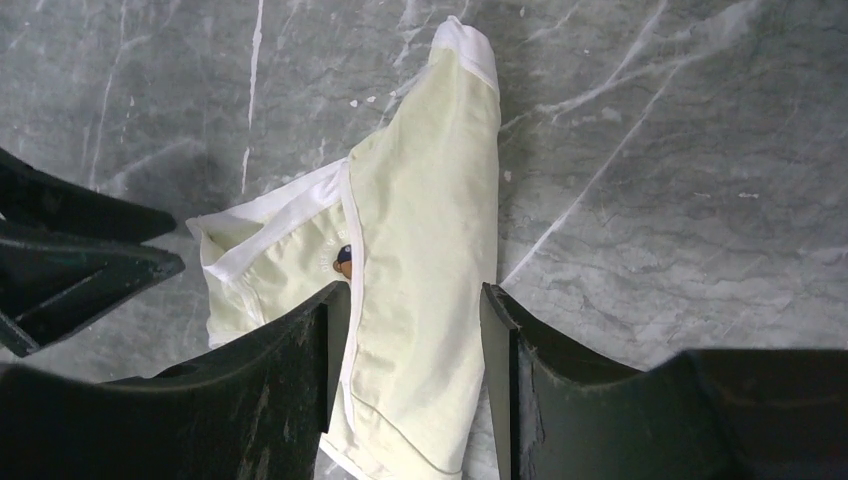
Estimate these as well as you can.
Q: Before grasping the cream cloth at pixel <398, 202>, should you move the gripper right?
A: no
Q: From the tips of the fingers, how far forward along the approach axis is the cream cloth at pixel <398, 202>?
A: Approx. 0.078 m.
